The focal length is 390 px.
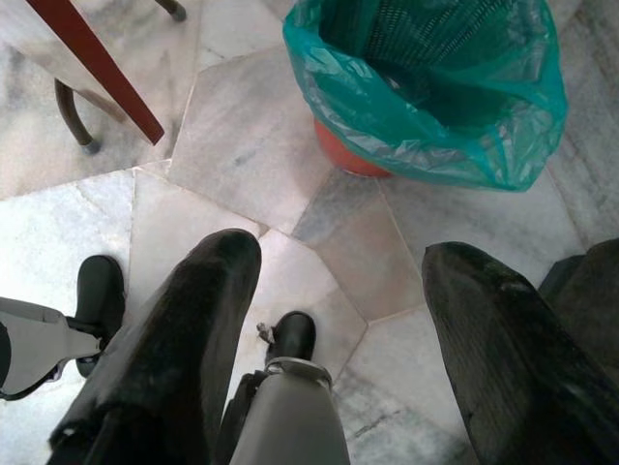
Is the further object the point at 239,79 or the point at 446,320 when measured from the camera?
the point at 239,79

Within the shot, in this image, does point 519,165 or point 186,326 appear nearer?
point 186,326

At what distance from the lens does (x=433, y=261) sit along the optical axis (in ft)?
0.314

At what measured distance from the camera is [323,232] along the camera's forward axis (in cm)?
65.5

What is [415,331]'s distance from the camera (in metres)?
0.644

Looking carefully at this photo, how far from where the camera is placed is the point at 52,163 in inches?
25.67

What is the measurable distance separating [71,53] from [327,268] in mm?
480

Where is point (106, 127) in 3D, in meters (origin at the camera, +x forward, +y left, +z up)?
(0.659, 0.332, 0.170)

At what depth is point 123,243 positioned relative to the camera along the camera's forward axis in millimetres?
645

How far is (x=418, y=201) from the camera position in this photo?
0.663 metres

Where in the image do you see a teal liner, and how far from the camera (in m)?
(426,87), 0.610 m

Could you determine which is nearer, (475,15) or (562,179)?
(475,15)

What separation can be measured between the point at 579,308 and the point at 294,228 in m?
0.428

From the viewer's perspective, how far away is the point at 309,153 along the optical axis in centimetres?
66.6

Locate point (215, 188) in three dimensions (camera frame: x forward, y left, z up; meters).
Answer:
(0.656, 0.148, 0.067)

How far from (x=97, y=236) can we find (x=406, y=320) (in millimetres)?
533

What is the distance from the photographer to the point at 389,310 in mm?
646

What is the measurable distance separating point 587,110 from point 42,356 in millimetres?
913
